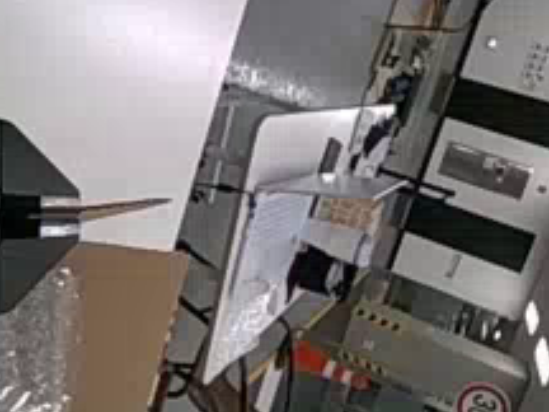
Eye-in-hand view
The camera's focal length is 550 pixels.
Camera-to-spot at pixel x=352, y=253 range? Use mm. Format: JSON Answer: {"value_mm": 1453}
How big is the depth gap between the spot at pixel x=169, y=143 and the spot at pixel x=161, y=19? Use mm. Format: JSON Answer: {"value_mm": 73}
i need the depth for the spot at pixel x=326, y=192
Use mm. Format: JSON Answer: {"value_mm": 1052}
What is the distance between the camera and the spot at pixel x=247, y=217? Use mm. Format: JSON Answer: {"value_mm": 1074}
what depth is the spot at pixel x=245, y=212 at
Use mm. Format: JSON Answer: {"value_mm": 1063}
